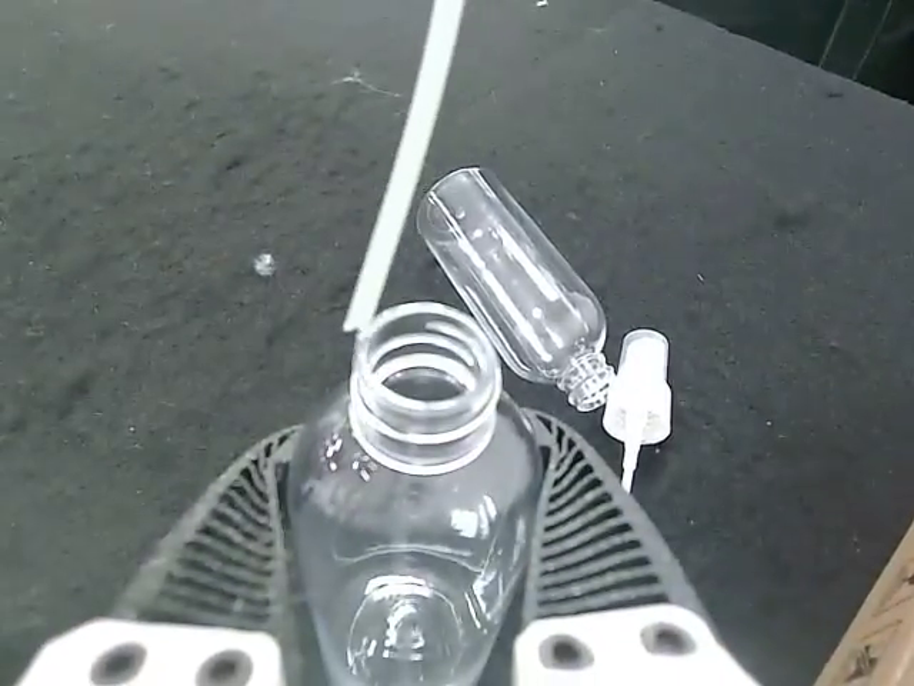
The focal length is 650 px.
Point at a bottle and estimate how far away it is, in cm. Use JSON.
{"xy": [540, 315], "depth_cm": 24.0}
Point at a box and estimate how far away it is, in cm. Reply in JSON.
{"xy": [877, 636], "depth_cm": 17.4}
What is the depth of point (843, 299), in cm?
26.8
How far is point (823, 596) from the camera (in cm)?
20.2
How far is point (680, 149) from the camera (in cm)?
32.2
